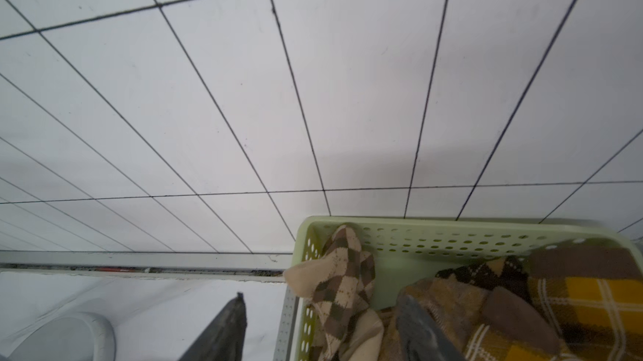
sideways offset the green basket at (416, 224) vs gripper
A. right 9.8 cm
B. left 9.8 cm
A. right 9.8 cm
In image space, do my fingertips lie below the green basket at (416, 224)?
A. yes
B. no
A. yes
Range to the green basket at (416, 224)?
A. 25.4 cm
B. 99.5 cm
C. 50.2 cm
A. 25.4 cm
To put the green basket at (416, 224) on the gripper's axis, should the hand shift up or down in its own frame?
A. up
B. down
B. down
